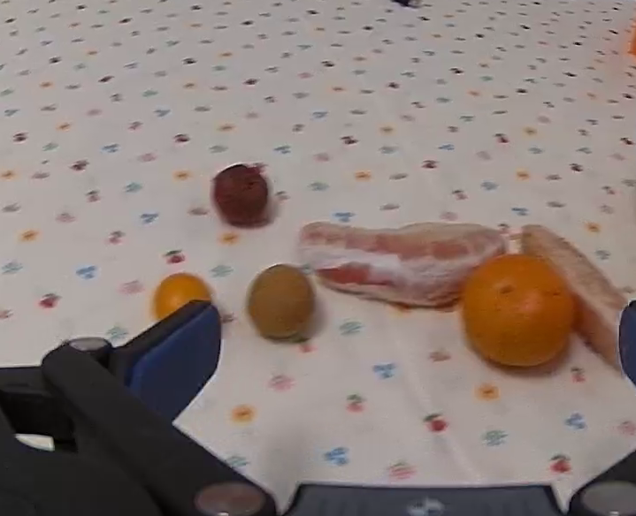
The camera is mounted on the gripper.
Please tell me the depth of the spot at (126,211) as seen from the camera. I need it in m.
0.287 metres

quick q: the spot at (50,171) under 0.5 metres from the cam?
yes

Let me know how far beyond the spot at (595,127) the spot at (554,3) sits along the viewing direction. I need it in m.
0.167 metres

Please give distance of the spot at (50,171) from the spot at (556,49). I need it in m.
0.375 metres

